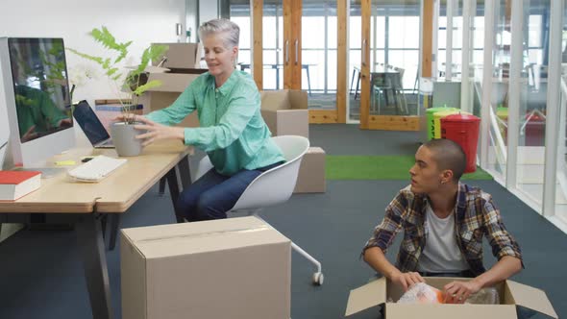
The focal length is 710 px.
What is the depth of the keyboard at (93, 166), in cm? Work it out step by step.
Endpoints: (68, 173), (126, 160)
Actual size: about 21.5 cm
Size in pixels = sqrt((126 - 68)^2 + (173 - 160)^2) = 59 px
Depth = focal length * actual size / size in pixels = 710 * 21.5 / 59 = 258.7 cm
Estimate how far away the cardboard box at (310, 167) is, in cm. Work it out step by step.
Endpoints: (310, 146), (310, 193)
Actual size: about 34.9 cm
Size in pixels = 193 - 146 = 47 px
Depth = focal length * actual size / size in pixels = 710 * 34.9 / 47 = 527.2 cm
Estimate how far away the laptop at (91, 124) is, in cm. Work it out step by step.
Endpoints: (77, 102), (109, 148)
Actual size: about 27.4 cm
Size in pixels = sqrt((109 - 77)^2 + (148 - 102)^2) = 56 px
Depth = focal length * actual size / size in pixels = 710 * 27.4 / 56 = 347.4 cm
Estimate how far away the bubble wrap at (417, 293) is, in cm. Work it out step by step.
Endpoints: (397, 300), (442, 301)
Actual size: about 14.4 cm
Size in pixels = sqrt((442 - 397)^2 + (301 - 300)^2) = 45 px
Depth = focal length * actual size / size in pixels = 710 * 14.4 / 45 = 227.2 cm
